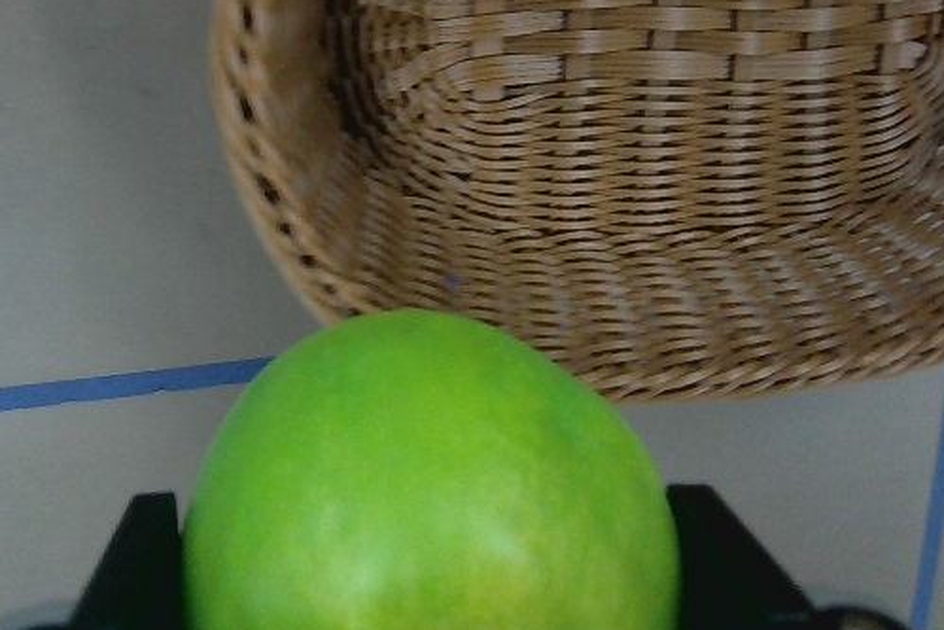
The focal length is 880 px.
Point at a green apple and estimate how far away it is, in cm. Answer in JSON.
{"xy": [417, 489], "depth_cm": 13.8}
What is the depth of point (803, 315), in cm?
32.5
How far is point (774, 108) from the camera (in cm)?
34.4
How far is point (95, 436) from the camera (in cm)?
34.8
